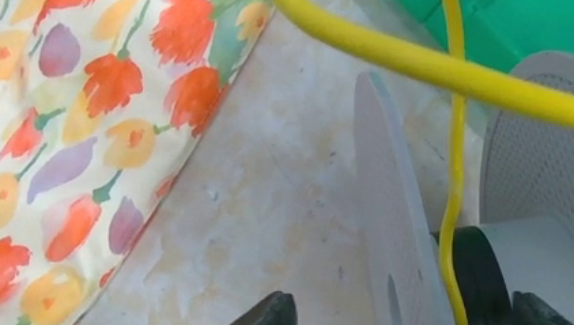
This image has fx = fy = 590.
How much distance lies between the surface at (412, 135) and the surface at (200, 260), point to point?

0.133 m

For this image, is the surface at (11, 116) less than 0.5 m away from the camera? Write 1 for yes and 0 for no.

1

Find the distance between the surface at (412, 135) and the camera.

0.324 m

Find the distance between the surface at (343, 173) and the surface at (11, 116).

0.170 m

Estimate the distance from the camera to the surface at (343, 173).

0.323 m

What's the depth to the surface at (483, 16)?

0.286 m

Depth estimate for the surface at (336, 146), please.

0.326 m

